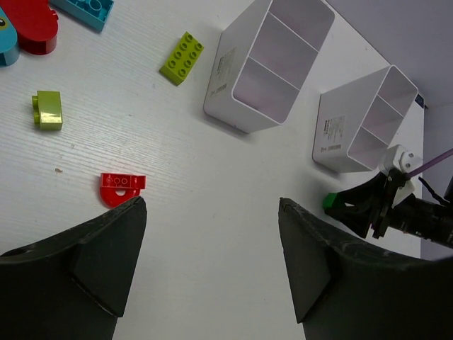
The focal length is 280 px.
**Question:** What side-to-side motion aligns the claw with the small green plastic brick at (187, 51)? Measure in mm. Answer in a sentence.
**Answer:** I need to move sideways to line up with the small green plastic brick at (187, 51), and the move is 41 mm to the left.

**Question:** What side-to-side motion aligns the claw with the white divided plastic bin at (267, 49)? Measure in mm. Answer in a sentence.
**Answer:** I need to move sideways to line up with the white divided plastic bin at (267, 49), and the move is 67 mm to the right.

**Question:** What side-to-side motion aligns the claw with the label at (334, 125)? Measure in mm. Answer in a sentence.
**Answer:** I need to move sideways to line up with the label at (334, 125), and the move is 205 mm to the right.

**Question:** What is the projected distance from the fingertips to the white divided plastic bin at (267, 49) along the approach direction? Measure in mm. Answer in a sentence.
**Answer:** In the pointing direction, the distance still to close between the jaws and the white divided plastic bin at (267, 49) is 289 mm.

